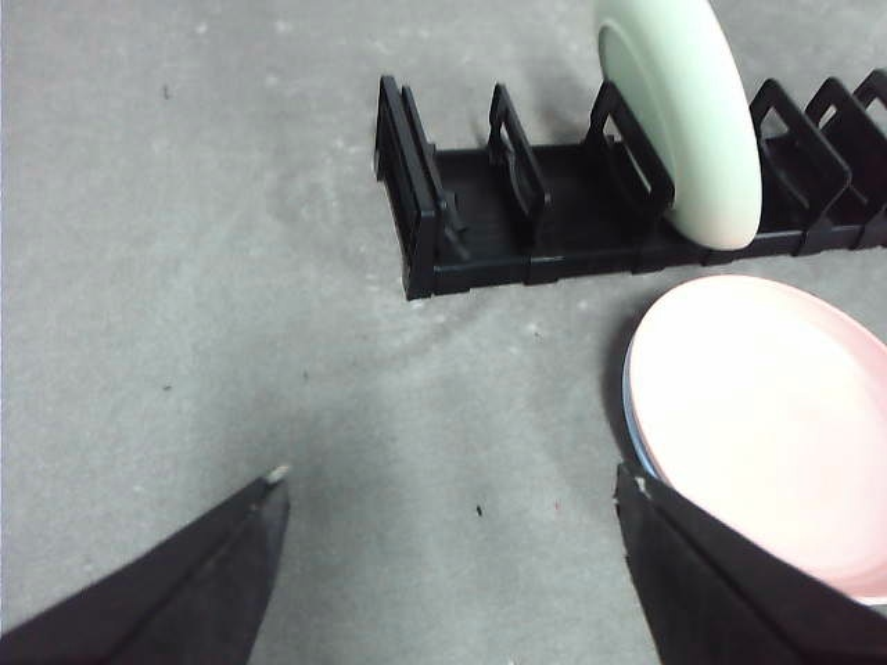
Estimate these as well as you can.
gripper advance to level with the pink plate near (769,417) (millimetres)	240
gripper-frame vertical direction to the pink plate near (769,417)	down
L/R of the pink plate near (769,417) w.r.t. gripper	right
